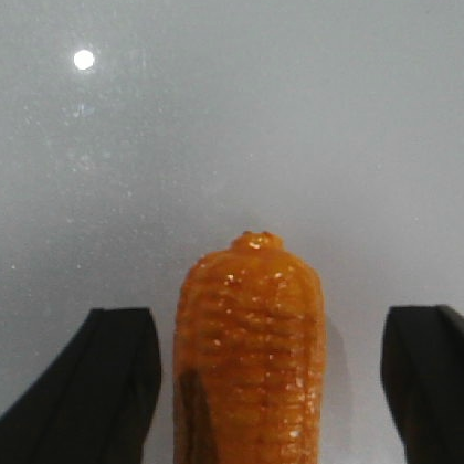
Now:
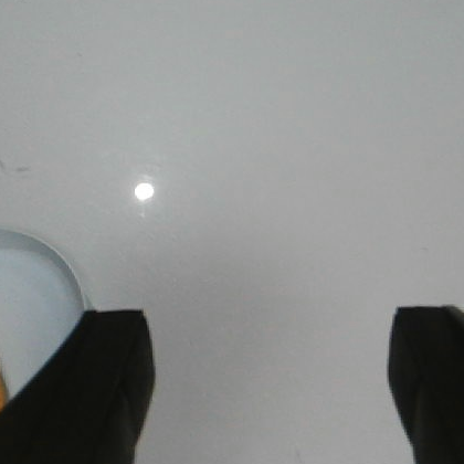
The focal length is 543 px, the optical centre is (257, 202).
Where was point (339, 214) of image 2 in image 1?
[314, 63]
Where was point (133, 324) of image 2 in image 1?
on the gripper
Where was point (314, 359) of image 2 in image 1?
hidden
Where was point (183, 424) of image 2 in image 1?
out of view
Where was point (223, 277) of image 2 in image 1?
[58, 213]
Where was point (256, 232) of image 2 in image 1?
[133, 108]
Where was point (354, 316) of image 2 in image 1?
[347, 286]
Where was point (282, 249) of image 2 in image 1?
[190, 143]
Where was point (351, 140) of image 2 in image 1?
out of view
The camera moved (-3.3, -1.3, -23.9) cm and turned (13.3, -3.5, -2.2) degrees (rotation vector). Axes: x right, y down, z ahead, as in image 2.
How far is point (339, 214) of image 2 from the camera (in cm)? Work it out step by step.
In image 1: (314, 63)
Lens distortion: small
Corrected for the turn = (314, 63) rotated by (-13.3, 3.5, 2.2) degrees = (348, 194)
Parallax in y = 194 - 214 = -20 px
Pixels from centre = 194 - 202 = -8 px
Depth = (focal length * move down - pixels from centre * move ahead) / parallax = (543 * (-1.3) - (-8) * (-23.9)) / (-20) = (-705.9 - 191.2) / (-20) = -897.1 / (-20) = 44.9 cm
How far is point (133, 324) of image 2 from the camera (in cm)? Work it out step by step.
In image 1: it moves with the camera, so can't triangulate
Depth by eye ~ 10.5 cm
